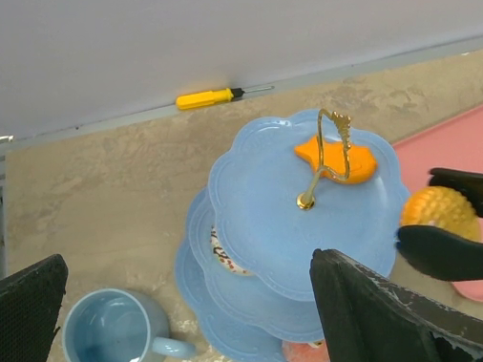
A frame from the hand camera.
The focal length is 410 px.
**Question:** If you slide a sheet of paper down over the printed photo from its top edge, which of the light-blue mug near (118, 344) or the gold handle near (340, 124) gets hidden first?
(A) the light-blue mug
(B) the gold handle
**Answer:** (B) the gold handle

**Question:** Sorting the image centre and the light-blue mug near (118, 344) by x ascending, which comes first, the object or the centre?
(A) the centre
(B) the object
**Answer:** (B) the object

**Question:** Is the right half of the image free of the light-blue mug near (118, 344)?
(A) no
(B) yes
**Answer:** (B) yes

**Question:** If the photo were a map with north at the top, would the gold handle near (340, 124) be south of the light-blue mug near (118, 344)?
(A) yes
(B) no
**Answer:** (B) no

